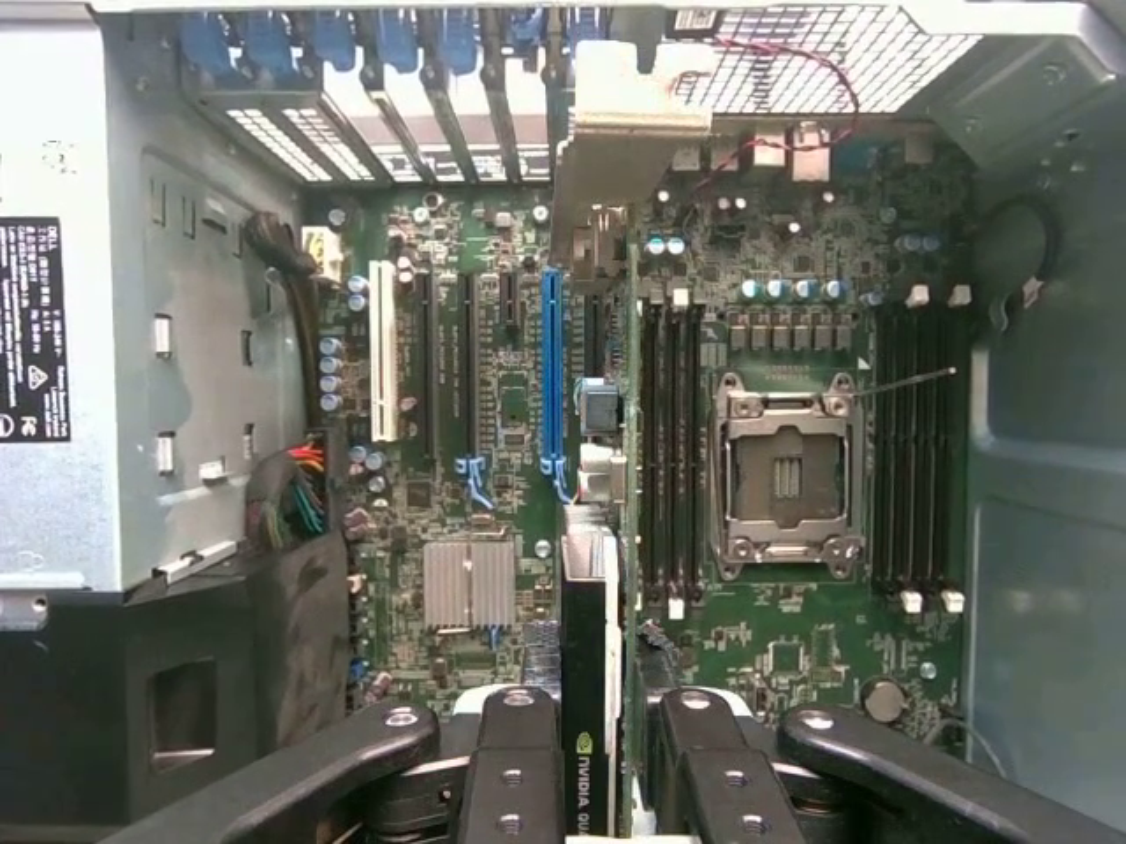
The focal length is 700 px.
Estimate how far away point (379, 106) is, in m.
0.244
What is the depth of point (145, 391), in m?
0.213
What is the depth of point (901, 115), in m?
0.300
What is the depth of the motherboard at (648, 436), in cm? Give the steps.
Actual size ~ 30.6 cm
Edges: (346, 433), (964, 441)
Apparent size = sqrt((964 - 346)**2 + (441 - 433)**2) = 618 px
Distance = focal length * actual size / apparent size = 700 * 30.6 / 618 = 34.7 cm
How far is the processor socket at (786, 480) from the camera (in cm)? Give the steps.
Actual size ~ 8.2 cm
Edges: (786, 394), (786, 561)
Apparent size = 561 - 394 = 167 px
Distance = focal length * actual size / apparent size = 700 * 8.2 / 167 = 34.4 cm
